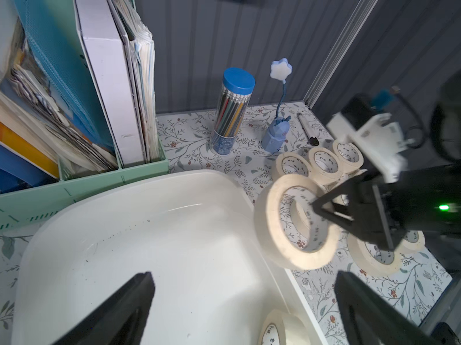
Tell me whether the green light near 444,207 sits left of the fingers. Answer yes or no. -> no
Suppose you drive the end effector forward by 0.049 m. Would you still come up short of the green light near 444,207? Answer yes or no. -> yes
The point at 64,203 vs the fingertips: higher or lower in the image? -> higher
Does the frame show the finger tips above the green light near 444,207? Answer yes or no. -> no
